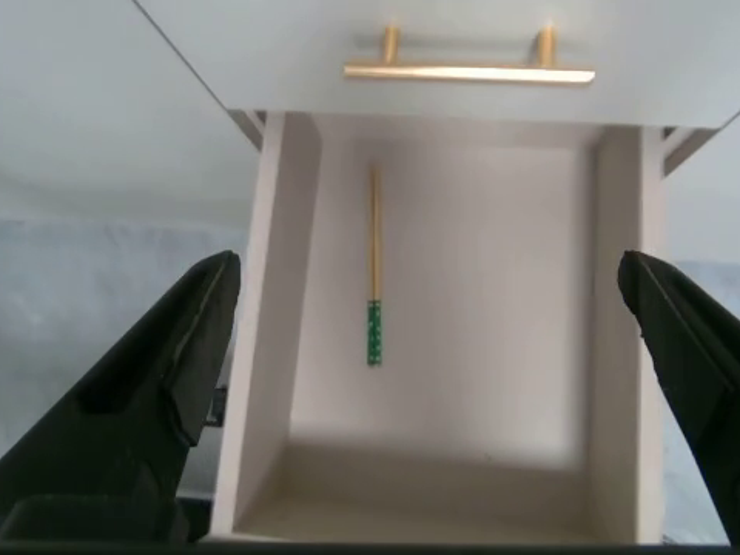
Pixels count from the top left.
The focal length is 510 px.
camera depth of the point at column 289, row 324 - 21 inches
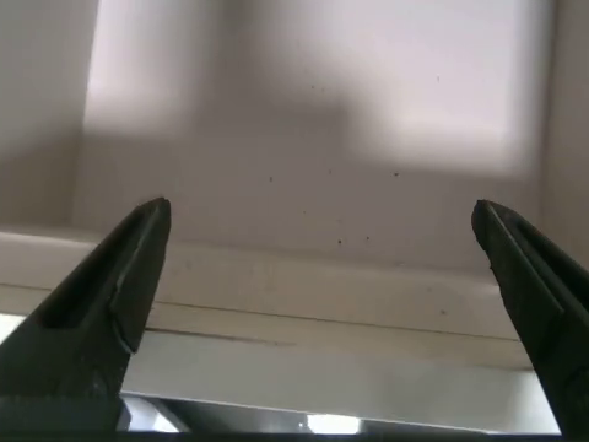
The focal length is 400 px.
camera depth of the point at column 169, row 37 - 11 inches
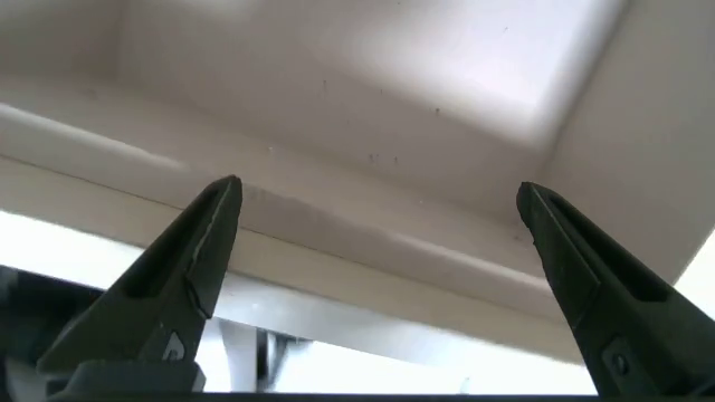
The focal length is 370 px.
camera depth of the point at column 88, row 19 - 8 inches
